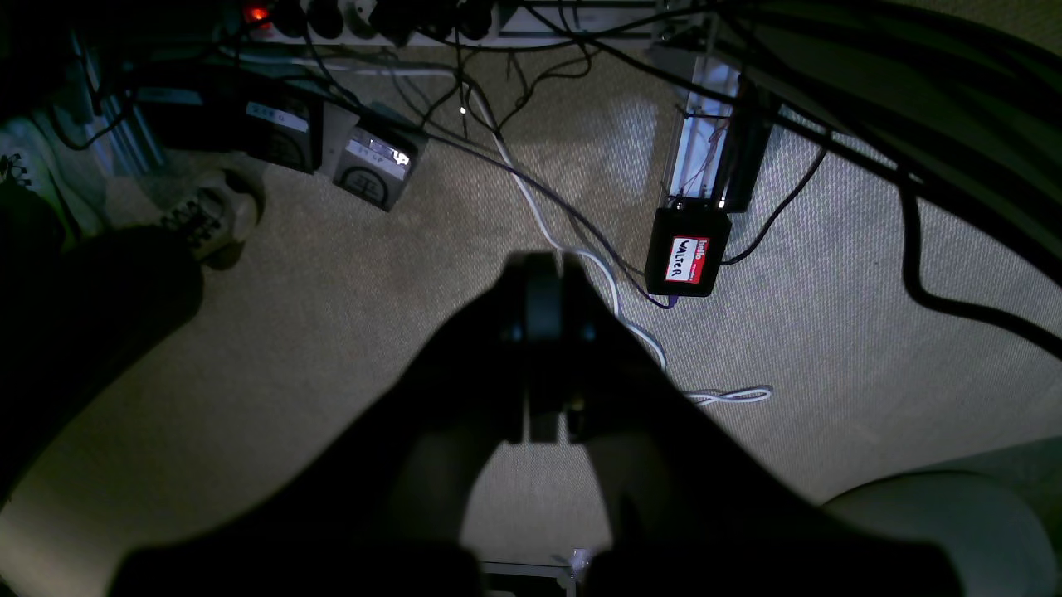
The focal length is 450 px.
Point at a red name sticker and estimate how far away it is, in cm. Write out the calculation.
Pixel: (688, 261)
Opposite edges: (682, 281), (691, 238)
Size in pixels = sqrt((691 - 682)^2 + (281 - 238)^2) = 44 px
Physical size ≈ 7.2 cm
Depth = focal length * physical size / size in pixels = 450 * 7.2 / 44 = 73.6 cm
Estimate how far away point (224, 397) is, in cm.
105.0
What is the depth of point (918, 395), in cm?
89.9
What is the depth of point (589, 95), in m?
0.632
